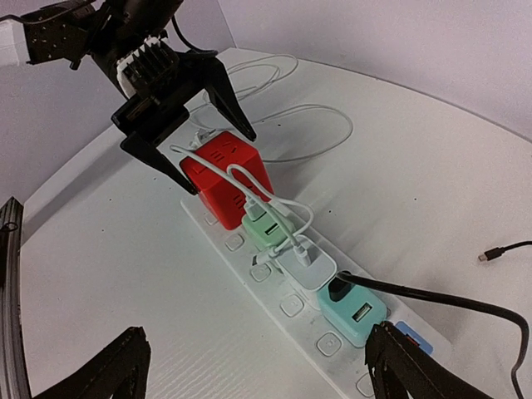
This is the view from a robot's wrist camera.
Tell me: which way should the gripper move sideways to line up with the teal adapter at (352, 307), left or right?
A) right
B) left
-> A)
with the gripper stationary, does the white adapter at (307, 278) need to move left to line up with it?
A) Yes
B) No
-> A)
